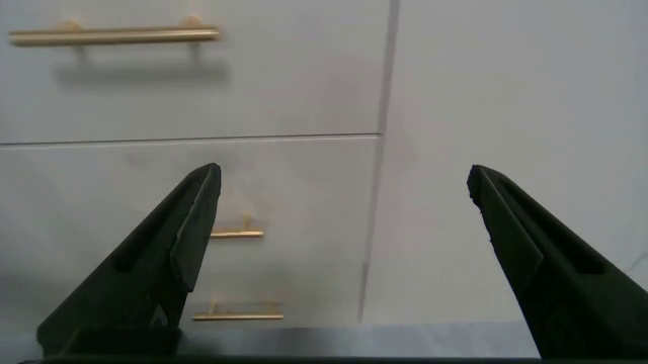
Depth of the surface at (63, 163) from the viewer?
0.298 metres
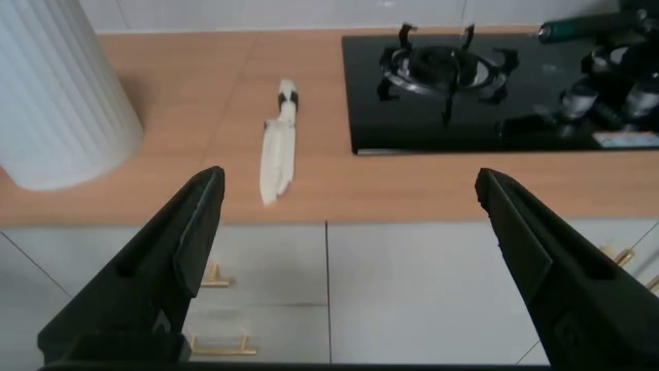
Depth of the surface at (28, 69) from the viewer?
0.341 metres
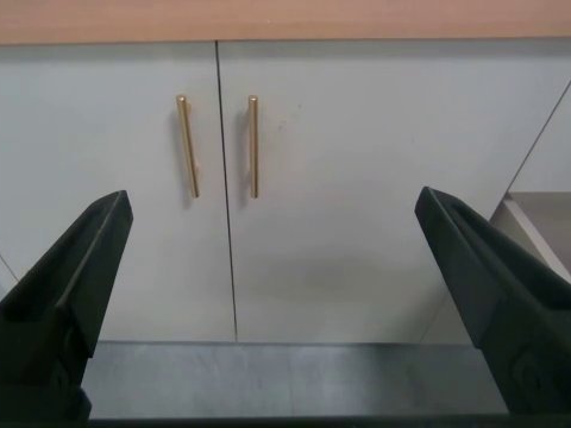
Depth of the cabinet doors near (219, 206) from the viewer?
0.513 metres
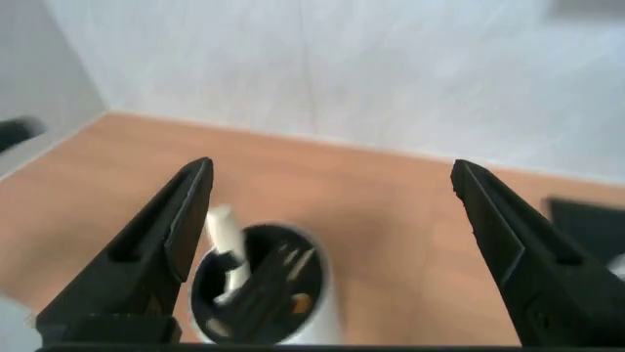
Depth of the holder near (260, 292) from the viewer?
0.351 metres
